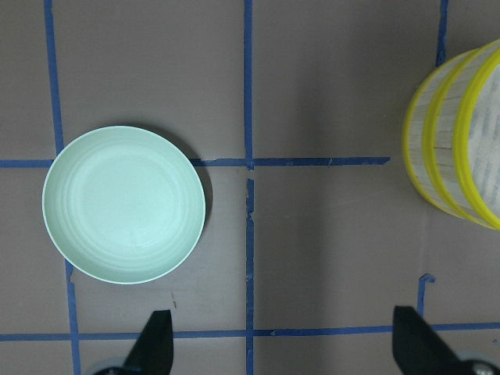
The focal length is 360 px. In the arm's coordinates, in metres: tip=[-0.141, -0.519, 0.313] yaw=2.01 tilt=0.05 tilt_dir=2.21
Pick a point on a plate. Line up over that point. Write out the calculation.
Plate: at (123, 198)
Spot straight below the gripper: (252, 207)
Gap right in the picture: about -0.165 m
Gap up in the picture: about 0.017 m
Picture right, in the arm's axes = (cos(yaw), sin(yaw)) = (cos(2.01), sin(2.01)) = (-0.425, 0.905)
Picture up, in the arm's axes = (-sin(yaw), cos(yaw)) = (-0.905, -0.425)
Move = gap right * picture right + gap up * picture up = -0.165 * (-0.425, 0.905) + 0.017 * (-0.905, -0.425) = (0.055, -0.157) m
Target = tip + move = (-0.141, -0.519) + (0.055, -0.157) = (-0.086, -0.676) m
Distance to move = sqrt(0.055^2 + (-0.157)^2) = 0.166 m
Lined up before the move (within 0.02 m)? 0.166 >= 0.02, so no
